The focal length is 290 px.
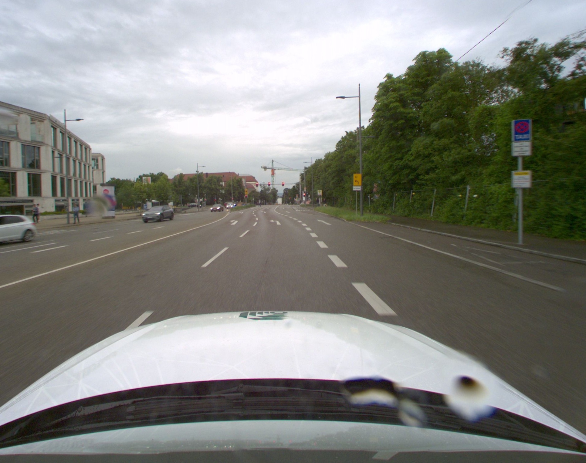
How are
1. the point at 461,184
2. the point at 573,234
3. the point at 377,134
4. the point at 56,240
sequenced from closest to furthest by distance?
1. the point at 573,234
2. the point at 56,240
3. the point at 461,184
4. the point at 377,134

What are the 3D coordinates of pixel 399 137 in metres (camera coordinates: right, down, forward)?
(9.36, -8.32, 26.75)

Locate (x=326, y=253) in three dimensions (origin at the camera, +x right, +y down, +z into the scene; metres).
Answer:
(0.94, 0.61, 9.21)

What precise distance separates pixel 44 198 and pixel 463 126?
5234cm

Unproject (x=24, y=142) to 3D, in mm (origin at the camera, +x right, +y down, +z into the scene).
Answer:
(-37397, -12003, 35797)

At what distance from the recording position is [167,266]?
6971mm

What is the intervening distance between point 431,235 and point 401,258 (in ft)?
19.0

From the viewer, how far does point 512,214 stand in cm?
1351

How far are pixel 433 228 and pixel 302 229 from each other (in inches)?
251

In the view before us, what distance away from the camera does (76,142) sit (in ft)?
178

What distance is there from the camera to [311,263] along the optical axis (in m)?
7.61

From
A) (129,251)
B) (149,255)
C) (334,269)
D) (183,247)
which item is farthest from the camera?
(183,247)

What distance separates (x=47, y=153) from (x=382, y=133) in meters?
46.9

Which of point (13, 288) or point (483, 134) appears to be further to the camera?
point (483, 134)

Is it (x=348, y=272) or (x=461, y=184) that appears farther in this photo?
(x=461, y=184)

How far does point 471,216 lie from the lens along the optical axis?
16024 millimetres

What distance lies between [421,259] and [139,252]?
321 inches

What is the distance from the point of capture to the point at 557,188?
38.3ft

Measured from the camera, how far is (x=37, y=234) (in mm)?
14162

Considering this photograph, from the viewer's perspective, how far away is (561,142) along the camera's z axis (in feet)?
36.0

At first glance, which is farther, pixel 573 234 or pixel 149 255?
pixel 573 234

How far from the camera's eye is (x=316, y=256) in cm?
855

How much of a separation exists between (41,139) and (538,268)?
54.9 meters
